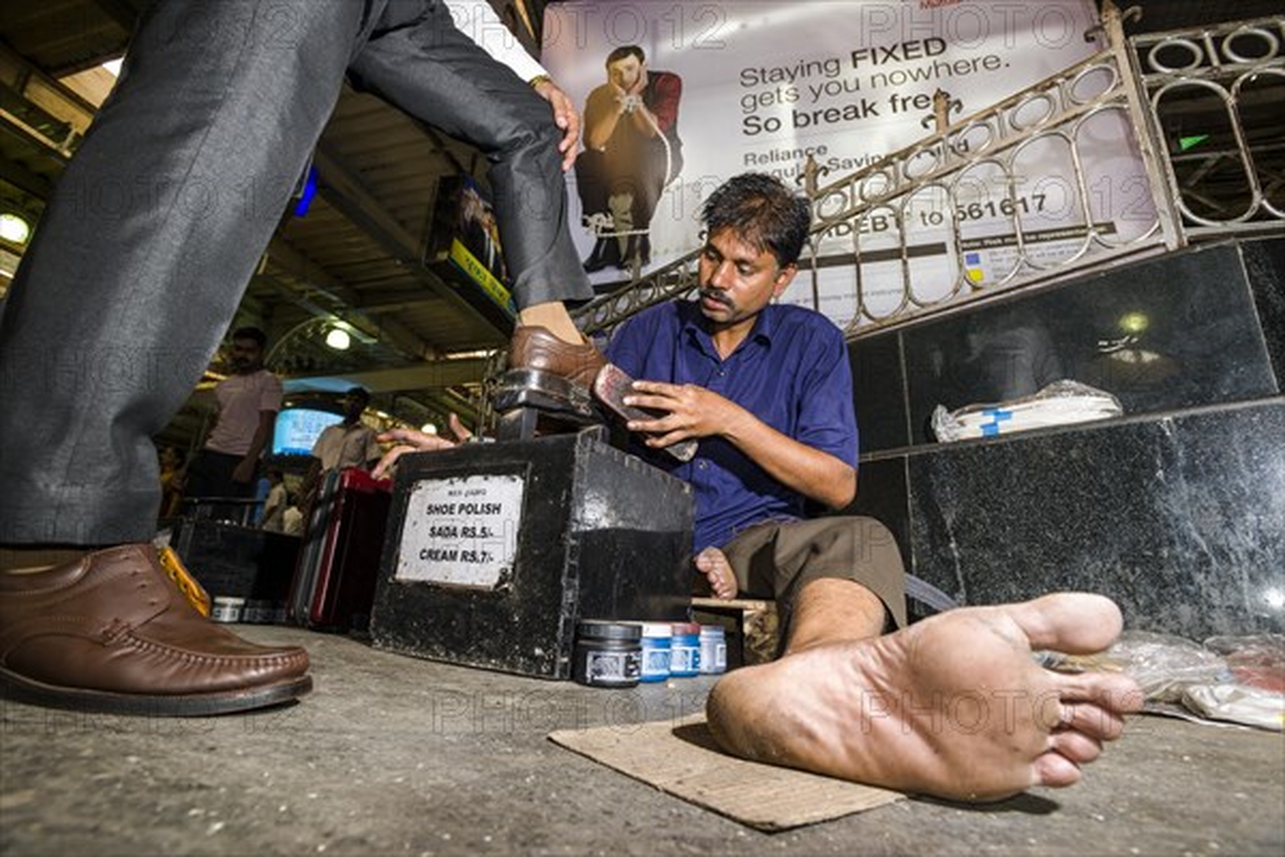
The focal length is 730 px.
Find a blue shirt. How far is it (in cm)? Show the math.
Pixel: (754, 382)
Opposite edges: (684, 301), (804, 515)
Size in the image = sqrt((804 - 684)^2 + (515 - 301)^2) = 245 px
Physical size: about 44.0 cm
Depth = focal length * physical size / size in the image = 730 * 44.0 / 245 = 131.1 cm
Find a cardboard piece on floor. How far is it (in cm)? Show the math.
Pixel: (720, 776)
Opposite edges: (553, 733), (900, 798)
Size in the image = sqrt((900 - 553)^2 + (798 - 733)^2) = 353 px
Physical size: about 27.5 cm
Depth = focal length * physical size / size in the image = 730 * 27.5 / 353 = 56.9 cm
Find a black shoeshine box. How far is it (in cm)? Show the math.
Pixel: (530, 551)
Opposite edges: (380, 581), (688, 517)
Size in the image = sqrt((688 - 380)^2 + (581 - 517)^2) = 315 px
Physical size: about 42.1 cm
Depth = focal length * physical size / size in the image = 730 * 42.1 / 315 = 97.6 cm
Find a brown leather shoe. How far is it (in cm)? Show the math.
Pixel: (555, 356)
Opposite edges: (512, 341), (598, 369)
Size in the image = sqrt((598 - 512)^2 + (369 - 341)^2) = 90 px
Physical size: about 12.2 cm
Depth = focal length * physical size / size in the image = 730 * 12.2 / 90 = 99.0 cm
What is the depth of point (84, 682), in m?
0.576
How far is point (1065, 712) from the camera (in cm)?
53.9
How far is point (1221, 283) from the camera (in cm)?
137.5
